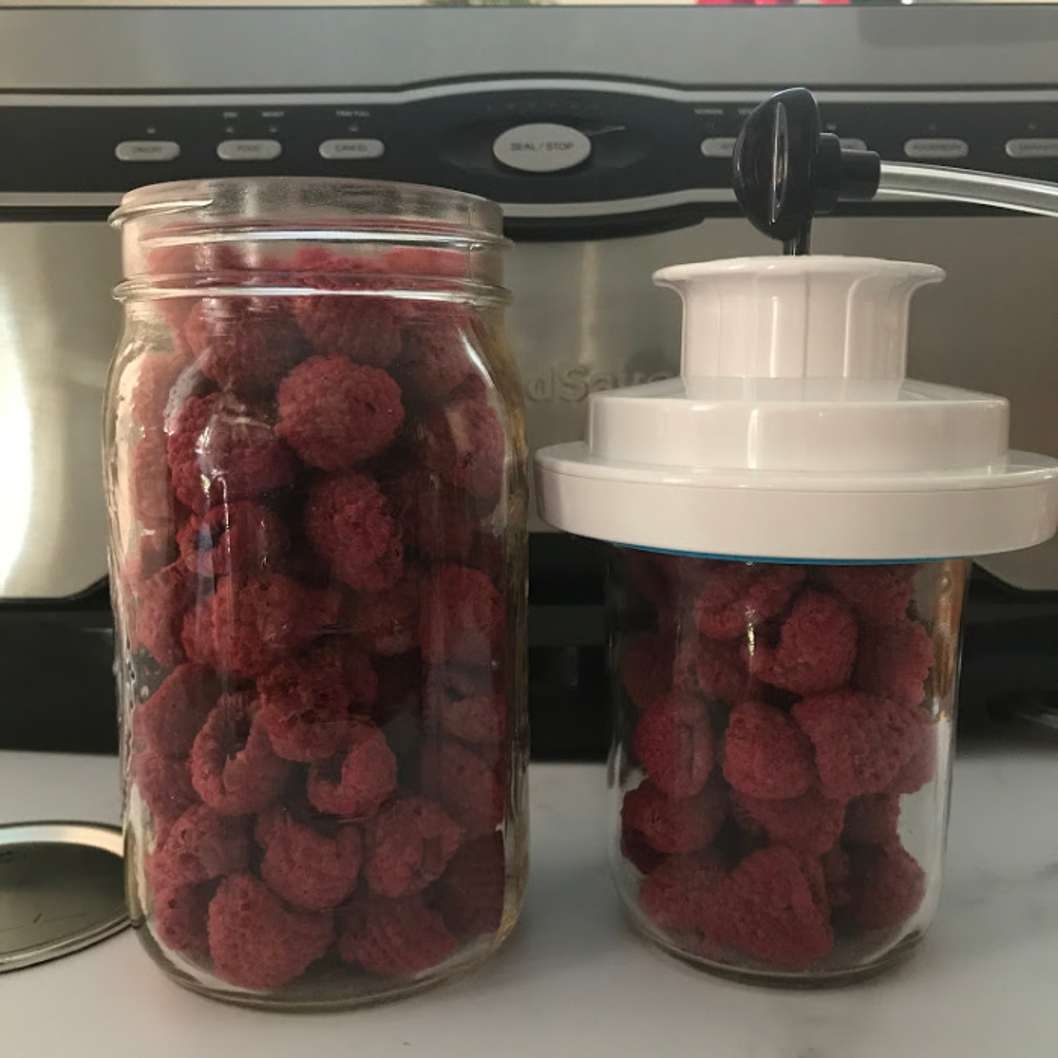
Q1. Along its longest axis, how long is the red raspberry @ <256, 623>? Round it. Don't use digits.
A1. Three centimetres

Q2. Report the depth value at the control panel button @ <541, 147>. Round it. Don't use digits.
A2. Forty-three centimetres

